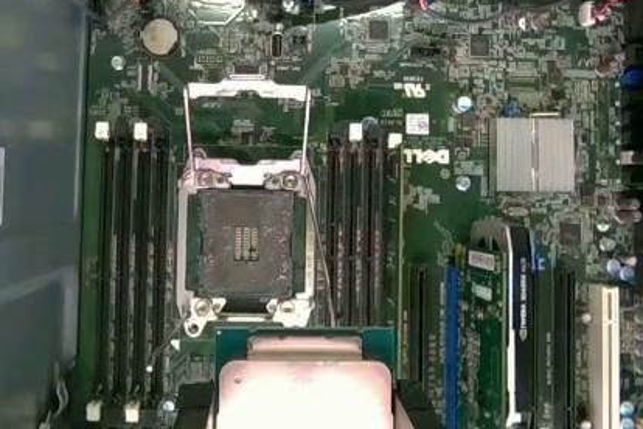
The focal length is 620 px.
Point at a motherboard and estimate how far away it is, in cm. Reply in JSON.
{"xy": [401, 167], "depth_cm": 32.6}
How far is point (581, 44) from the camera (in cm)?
35.1
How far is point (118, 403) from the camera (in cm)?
32.5
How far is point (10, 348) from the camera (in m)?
0.253
